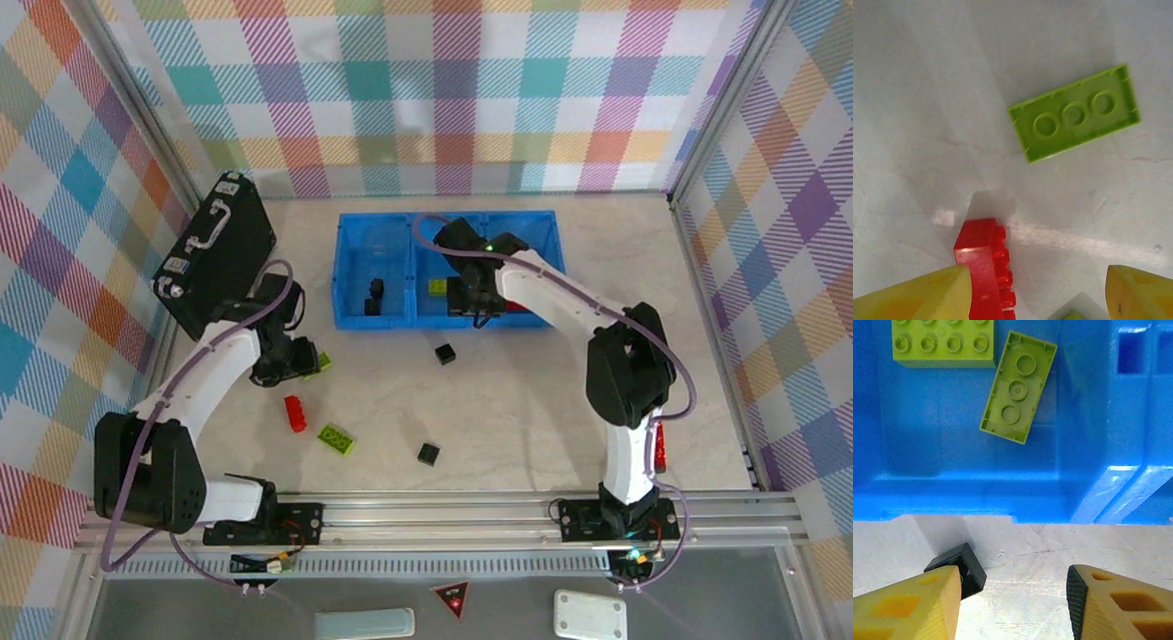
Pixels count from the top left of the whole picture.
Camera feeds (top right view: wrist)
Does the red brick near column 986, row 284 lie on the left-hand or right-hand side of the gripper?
left
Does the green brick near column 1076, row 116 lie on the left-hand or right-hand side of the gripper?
right
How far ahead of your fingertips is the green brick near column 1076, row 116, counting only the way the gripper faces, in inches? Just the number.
3.0
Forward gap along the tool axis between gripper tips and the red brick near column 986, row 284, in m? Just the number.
0.040
